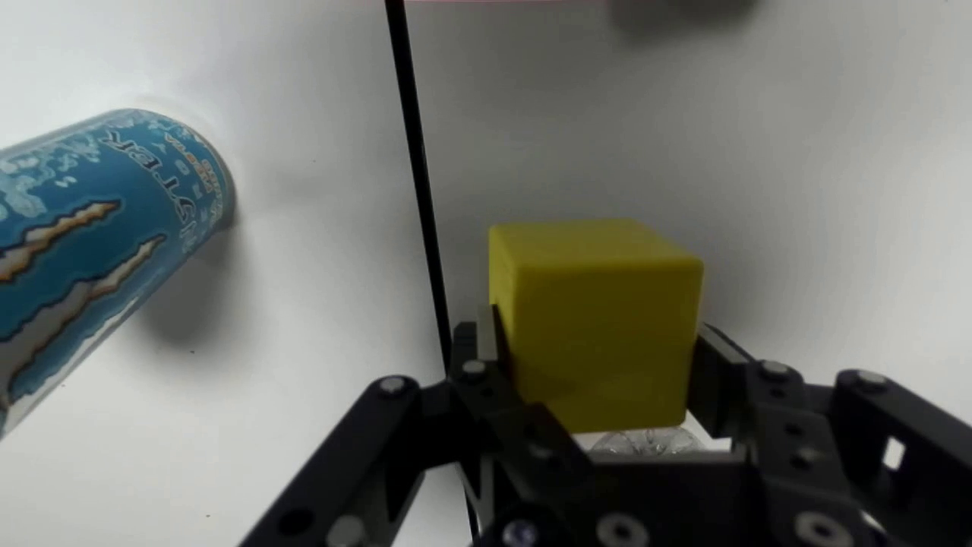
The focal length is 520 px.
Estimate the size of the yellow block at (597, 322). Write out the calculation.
True span ≈ 6.8 cm
Edge pixels: (593, 219), (602, 430)
Span in the image = √((602 - 593)² + (430 - 219)²) = 211 px
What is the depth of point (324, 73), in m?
0.218
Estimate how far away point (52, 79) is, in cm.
21.9
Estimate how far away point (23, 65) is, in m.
0.216
